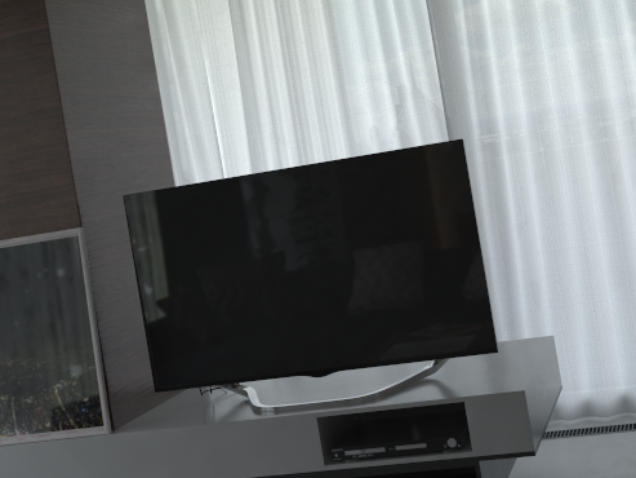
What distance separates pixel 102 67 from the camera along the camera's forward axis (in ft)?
13.9

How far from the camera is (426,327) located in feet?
12.4

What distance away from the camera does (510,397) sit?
11.5ft

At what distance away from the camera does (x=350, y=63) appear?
5144 mm

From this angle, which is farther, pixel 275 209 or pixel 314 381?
pixel 314 381

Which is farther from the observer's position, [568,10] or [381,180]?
[568,10]

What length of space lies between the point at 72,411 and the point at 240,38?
2.01 m

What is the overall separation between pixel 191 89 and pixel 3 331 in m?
1.77

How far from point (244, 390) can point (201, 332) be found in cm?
29

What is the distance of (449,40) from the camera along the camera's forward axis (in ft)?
16.3

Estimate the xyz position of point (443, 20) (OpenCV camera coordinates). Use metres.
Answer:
(0.55, -0.97, 4.96)

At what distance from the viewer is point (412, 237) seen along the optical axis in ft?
12.3

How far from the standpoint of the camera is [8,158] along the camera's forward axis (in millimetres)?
4001

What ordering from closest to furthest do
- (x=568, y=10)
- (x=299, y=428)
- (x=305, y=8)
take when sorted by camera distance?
(x=299, y=428) < (x=568, y=10) < (x=305, y=8)

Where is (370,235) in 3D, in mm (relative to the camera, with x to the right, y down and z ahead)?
(177, -12, 3797)

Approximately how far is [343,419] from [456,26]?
1928 millimetres

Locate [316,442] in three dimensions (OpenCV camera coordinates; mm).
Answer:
(-2, 647, 3712)

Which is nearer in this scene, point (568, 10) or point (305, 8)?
point (568, 10)

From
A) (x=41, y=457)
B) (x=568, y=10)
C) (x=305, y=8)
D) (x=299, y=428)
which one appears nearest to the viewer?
(x=299, y=428)

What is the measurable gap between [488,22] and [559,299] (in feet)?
4.09

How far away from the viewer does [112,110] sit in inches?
168

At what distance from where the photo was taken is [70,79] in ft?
13.1

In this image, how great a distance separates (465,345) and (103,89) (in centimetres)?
163
